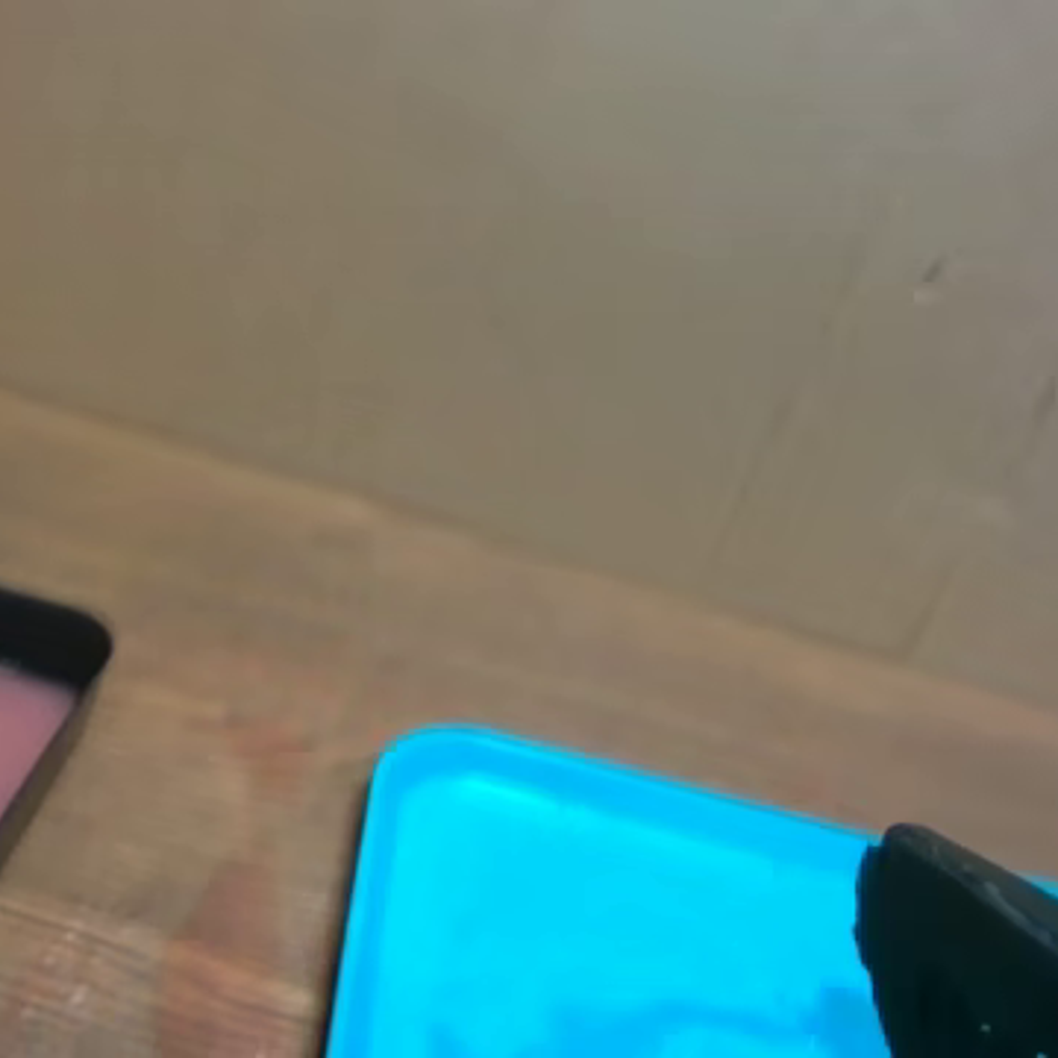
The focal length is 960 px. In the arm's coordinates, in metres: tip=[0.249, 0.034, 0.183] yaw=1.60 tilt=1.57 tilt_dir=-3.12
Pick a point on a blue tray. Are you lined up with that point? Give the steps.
Blue tray: at (603, 912)
Spot straight below the gripper: below the image
Error right in the image: about 0.136 m
Error up in the image: about 0.190 m
Image right, in the arm's axes = (cos(yaw), sin(yaw)) = (cos(1.60), sin(1.60)) = (-0.029, 1.000)
Image up, in the arm's axes = (-sin(yaw), cos(yaw)) = (-1.000, -0.029)
Move = error right * image right + error up * image up = 0.136 * (-0.029, 1.000) + 0.190 * (-1.000, -0.029) = (-0.194, 0.130) m
Target = tip + move = (0.249, 0.034) + (-0.194, 0.130) = (0.055, 0.164) m
Length of the move = sqrt((-0.194)^2 + 0.130^2) = 0.234 m
Lined up (within 0.02 m)? 0.234 >= 0.02, so no
